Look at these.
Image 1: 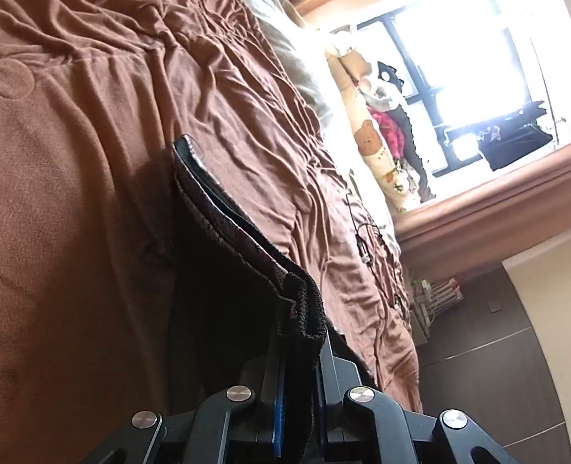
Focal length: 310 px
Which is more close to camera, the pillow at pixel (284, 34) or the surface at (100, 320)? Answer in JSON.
{"result": "surface at (100, 320)"}
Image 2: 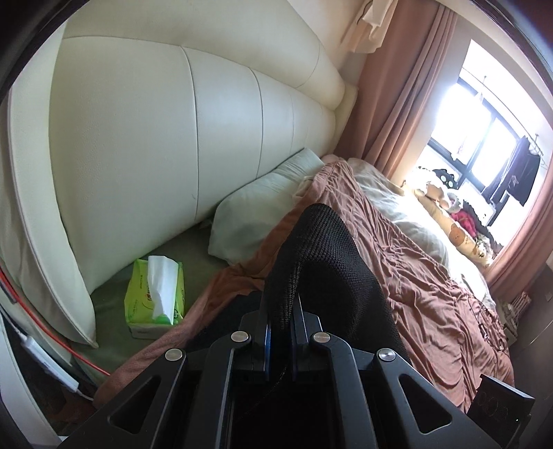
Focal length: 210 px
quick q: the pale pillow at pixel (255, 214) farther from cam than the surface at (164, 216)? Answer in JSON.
{"result": true}
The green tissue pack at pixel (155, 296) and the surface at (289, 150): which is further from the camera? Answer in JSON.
{"result": "surface at (289, 150)"}
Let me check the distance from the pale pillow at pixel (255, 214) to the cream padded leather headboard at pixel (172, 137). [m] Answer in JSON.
{"result_m": 0.234}
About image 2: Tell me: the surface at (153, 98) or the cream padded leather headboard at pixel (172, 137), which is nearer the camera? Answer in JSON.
{"result": "surface at (153, 98)"}
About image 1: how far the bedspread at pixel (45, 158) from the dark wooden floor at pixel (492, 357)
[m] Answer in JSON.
{"result_m": 2.126}
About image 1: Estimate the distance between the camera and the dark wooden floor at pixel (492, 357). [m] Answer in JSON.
{"result_m": 1.464}
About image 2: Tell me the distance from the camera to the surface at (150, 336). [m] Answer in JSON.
{"result_m": 0.256}
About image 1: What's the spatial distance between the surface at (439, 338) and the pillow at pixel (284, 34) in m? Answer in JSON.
{"result_m": 1.978}
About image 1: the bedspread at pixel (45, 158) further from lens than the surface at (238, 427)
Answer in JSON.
{"result": true}
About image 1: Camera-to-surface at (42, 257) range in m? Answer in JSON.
{"result_m": 0.155}
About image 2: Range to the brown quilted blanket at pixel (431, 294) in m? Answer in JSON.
{"result_m": 0.639}
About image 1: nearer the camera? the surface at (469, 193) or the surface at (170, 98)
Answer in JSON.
{"result": "surface at (170, 98)"}
